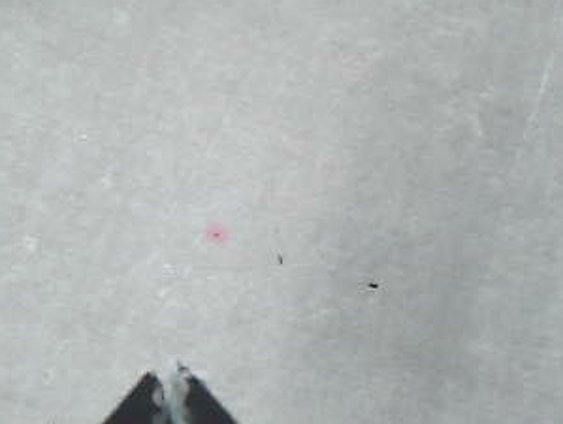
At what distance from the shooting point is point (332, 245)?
0.477m

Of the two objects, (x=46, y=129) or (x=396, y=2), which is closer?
(x=46, y=129)

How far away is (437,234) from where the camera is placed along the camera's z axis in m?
0.497

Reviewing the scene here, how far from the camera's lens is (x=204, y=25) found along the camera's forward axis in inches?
19.89

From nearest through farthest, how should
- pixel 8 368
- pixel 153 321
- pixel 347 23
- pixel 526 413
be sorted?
pixel 8 368
pixel 153 321
pixel 526 413
pixel 347 23

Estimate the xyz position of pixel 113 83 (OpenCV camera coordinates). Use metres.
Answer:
(-0.095, -0.073, 0.475)

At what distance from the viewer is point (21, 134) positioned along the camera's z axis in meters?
0.448

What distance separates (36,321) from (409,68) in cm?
27.2

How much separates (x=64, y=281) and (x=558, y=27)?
0.359 meters

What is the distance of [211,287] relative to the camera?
448 millimetres

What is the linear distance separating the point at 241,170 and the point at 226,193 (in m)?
0.017

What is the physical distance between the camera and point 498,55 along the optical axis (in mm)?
556

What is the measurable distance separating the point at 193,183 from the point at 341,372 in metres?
0.129

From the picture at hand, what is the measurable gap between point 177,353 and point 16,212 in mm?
112

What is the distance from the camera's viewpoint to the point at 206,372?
431 mm

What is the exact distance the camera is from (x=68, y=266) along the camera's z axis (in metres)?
0.430

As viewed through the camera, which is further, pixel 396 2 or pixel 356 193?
pixel 396 2

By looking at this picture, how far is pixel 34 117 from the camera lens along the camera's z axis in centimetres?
45.4

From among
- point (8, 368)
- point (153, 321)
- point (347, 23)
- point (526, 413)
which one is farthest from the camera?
point (347, 23)

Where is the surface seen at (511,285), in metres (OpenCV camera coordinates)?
(0.128, 0.042, 0.498)

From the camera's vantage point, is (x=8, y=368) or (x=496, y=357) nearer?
(x=8, y=368)

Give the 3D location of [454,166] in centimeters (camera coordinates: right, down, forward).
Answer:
(10.1, -2.6, 51.7)

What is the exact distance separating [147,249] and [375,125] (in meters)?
0.159
